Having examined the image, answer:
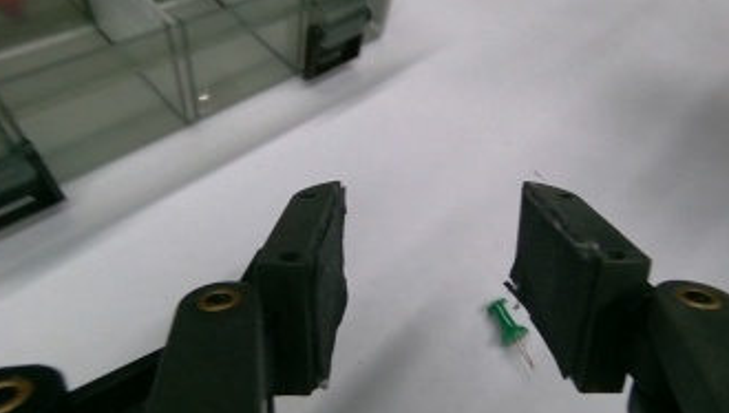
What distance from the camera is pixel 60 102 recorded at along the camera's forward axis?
0.429ft

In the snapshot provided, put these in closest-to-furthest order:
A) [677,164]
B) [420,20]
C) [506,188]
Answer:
[506,188]
[677,164]
[420,20]

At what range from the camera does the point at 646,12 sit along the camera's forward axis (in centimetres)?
27.6

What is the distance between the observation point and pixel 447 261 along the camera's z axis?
15.8 centimetres

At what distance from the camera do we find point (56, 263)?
13.9 cm

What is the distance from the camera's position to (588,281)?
0.071 metres

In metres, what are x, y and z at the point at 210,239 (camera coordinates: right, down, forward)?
(-0.046, 0.010, 0.150)

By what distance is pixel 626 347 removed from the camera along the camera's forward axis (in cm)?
7.3

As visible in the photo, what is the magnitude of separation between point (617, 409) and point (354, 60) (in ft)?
0.536

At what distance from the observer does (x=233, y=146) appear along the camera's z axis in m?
0.171

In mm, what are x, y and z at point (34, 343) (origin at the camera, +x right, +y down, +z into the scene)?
(-83, 35, 126)

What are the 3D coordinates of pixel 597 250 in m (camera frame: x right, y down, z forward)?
(0.036, 0.007, 0.071)

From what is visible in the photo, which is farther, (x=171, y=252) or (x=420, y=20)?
(x=420, y=20)

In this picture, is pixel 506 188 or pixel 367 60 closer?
pixel 506 188

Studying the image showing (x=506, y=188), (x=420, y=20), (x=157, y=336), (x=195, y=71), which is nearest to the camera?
(x=157, y=336)

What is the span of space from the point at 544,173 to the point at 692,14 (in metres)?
0.196

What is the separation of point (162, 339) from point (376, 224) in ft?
0.237

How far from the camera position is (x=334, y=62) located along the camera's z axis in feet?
0.629

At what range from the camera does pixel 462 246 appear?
16.2 cm

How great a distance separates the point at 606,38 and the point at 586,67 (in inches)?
1.33

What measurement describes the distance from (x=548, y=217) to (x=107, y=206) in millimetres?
130

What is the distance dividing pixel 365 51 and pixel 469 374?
5.58 inches

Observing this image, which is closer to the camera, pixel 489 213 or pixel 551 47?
pixel 489 213
